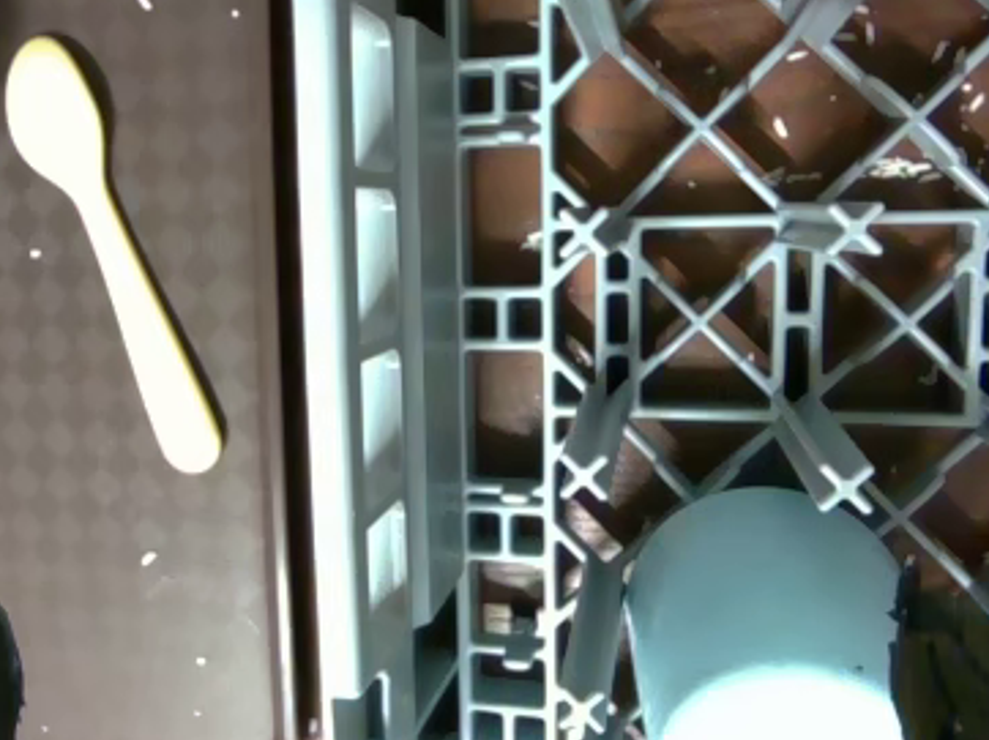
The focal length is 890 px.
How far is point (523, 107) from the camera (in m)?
0.26
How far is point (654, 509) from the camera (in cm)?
27.4
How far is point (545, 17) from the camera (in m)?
0.25
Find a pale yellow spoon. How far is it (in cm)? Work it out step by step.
Position in the image: (53, 110)
Edges: (21, 48), (208, 467)
Size in the image = √((208 - 21)² + (467 - 48)²) = 459 px
Actual size ≈ 15.9 cm
Distance = focal length · actual size / size in the image = 890 · 15.9 / 459 = 30.8 cm
